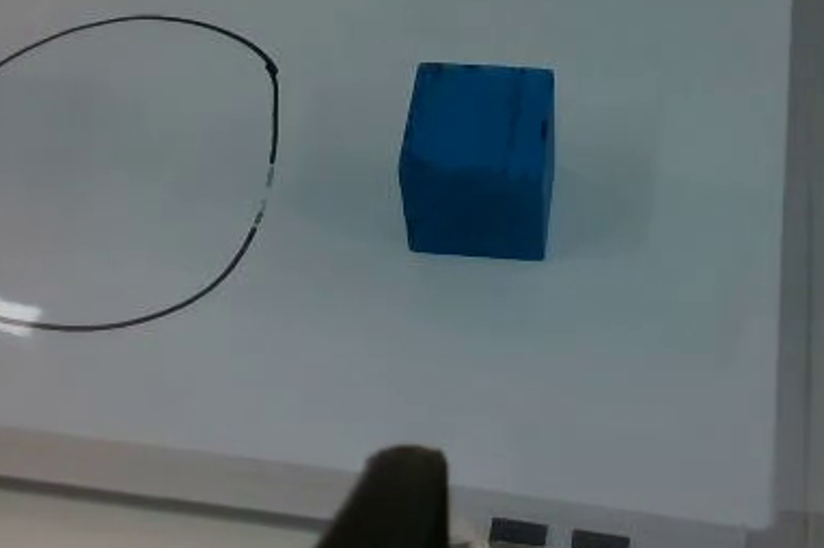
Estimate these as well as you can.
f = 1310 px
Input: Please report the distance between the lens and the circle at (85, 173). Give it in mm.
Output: Approximately 500 mm.
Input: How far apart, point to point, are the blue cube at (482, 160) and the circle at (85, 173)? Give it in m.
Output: approx 0.167 m
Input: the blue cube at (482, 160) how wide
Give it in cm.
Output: Around 5.0 cm across.
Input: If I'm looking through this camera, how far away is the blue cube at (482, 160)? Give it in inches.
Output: The blue cube at (482, 160) sits about 16.9 in away.
